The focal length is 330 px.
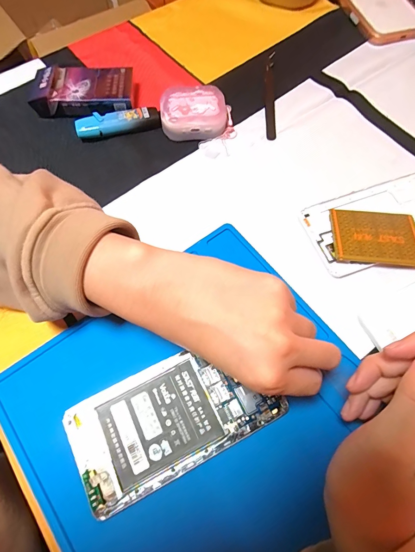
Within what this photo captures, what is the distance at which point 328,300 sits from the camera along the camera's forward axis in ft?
0.871

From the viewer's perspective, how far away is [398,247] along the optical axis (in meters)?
0.275

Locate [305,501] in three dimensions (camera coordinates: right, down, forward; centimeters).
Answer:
(6.2, 14.2, 20.6)

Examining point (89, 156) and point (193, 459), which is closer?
point (193, 459)

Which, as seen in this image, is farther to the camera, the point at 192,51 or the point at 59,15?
the point at 59,15

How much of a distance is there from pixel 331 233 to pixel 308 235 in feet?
0.069

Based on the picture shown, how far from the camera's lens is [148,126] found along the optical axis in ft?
1.113

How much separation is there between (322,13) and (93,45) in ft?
0.968

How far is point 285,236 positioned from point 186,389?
0.504ft

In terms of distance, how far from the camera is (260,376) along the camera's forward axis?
0.564 feet

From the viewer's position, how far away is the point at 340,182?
31.0cm

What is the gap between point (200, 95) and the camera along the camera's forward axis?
1.077ft

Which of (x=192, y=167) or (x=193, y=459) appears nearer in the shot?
(x=193, y=459)

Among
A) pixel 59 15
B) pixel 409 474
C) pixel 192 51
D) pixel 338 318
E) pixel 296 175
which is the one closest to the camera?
pixel 409 474

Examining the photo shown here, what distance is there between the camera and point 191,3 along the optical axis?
17.05 inches

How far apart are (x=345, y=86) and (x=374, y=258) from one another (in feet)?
0.742

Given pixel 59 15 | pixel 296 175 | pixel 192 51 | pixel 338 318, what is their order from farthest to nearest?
1. pixel 59 15
2. pixel 192 51
3. pixel 296 175
4. pixel 338 318

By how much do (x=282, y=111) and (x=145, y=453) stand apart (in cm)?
34.9

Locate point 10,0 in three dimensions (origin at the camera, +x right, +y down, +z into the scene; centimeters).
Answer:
(-46.7, -65.5, 77.9)

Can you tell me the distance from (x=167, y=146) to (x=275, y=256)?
0.519 feet

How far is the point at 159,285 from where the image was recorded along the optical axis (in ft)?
0.605

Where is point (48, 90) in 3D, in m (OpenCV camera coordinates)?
(-0.160, -0.187, 0.330)

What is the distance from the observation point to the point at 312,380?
0.637ft
